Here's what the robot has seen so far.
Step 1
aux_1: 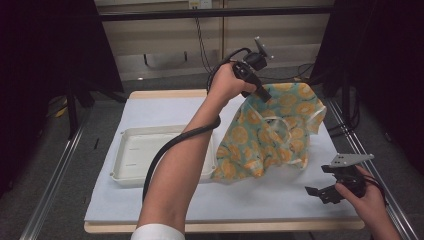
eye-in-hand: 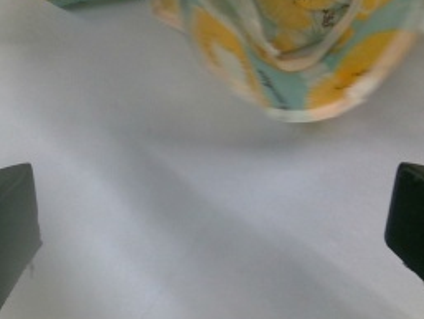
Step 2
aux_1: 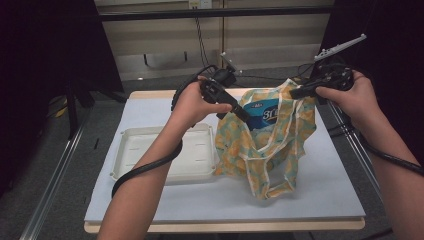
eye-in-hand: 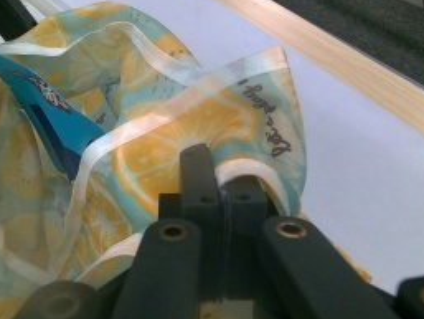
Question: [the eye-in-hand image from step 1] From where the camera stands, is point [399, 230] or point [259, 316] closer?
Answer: Point [399, 230].

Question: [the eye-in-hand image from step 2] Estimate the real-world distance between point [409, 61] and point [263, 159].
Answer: 1.435 m.

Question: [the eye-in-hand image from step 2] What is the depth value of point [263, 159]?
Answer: 0.116 m.

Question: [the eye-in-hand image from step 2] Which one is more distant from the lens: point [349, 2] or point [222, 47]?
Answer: Point [349, 2].

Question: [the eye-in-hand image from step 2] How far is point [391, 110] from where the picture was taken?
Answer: 0.429 m.

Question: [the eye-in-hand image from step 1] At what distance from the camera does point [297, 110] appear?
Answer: 0.141 m.

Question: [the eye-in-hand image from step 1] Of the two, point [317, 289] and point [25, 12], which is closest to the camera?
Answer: Point [317, 289].

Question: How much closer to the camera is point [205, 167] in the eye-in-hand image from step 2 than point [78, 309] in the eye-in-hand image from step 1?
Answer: 0.032 m.

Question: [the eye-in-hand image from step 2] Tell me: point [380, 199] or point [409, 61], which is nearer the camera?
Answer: Point [380, 199].

